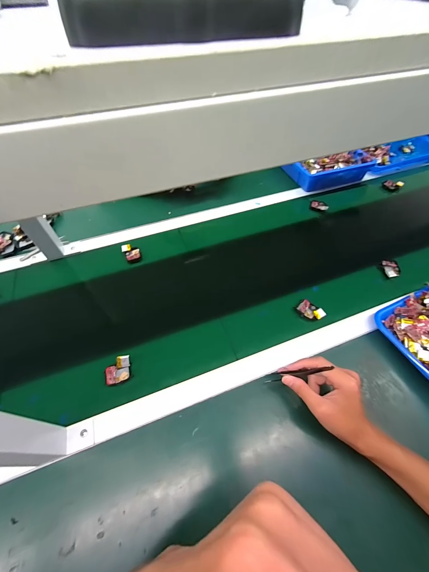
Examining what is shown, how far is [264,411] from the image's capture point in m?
0.399

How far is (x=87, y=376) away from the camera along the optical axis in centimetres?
41.9

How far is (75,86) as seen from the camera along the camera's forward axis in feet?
0.314

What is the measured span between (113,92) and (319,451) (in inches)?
18.06

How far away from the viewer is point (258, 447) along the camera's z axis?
1.231 ft

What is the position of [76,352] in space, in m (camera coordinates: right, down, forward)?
(-0.412, 0.198, 0.719)

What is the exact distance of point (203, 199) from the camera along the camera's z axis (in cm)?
76.8

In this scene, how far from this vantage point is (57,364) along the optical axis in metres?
0.669

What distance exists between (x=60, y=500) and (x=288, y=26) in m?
0.530

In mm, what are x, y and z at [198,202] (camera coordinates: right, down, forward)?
(-50, -266, 767)

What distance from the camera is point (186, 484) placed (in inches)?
13.41

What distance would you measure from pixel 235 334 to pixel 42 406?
0.354 metres

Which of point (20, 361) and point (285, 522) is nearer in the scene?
point (285, 522)

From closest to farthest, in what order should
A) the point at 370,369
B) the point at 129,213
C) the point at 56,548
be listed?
1. the point at 56,548
2. the point at 370,369
3. the point at 129,213

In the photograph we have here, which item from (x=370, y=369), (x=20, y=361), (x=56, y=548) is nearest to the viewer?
(x=56, y=548)

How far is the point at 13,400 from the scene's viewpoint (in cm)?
41.1

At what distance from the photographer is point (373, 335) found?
0.454 metres

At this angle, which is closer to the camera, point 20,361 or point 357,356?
point 357,356

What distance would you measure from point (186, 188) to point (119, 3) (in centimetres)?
69.2

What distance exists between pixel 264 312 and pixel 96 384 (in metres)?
0.337

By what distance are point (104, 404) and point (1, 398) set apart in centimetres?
18.3

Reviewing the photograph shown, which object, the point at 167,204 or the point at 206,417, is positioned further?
the point at 167,204

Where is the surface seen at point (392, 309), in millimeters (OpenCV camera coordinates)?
(350, 46, 472)
